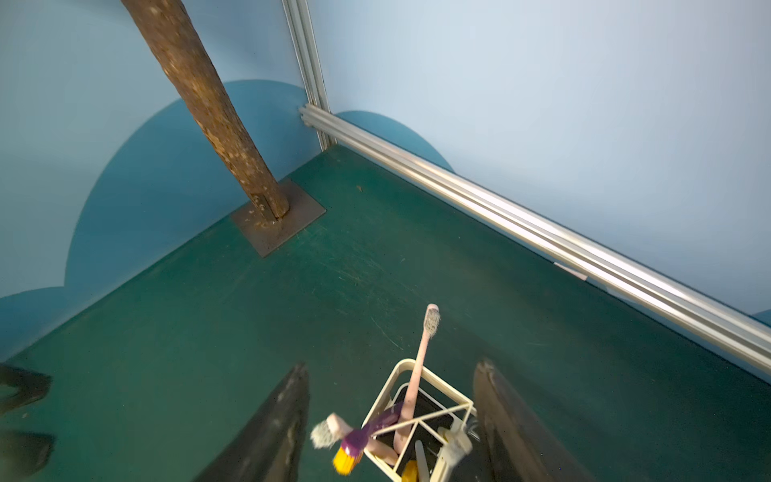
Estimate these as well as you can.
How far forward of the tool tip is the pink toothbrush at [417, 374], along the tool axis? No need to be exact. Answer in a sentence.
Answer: The axial distance from the jaws to the pink toothbrush at [417, 374] is 4 inches.
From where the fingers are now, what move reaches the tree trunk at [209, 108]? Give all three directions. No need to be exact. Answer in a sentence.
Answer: In the tool frame, the tree trunk at [209, 108] is offset from the fingertips by 9 inches to the left, 2 inches up and 12 inches forward.
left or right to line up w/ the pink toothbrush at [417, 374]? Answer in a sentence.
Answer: Horizontally, the pink toothbrush at [417, 374] is offset from the gripper to the right.
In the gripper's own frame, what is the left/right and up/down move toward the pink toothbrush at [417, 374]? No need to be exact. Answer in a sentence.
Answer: The sideways and vertical offset from the gripper's axis to the pink toothbrush at [417, 374] is 1 inch to the right and 6 inches down.
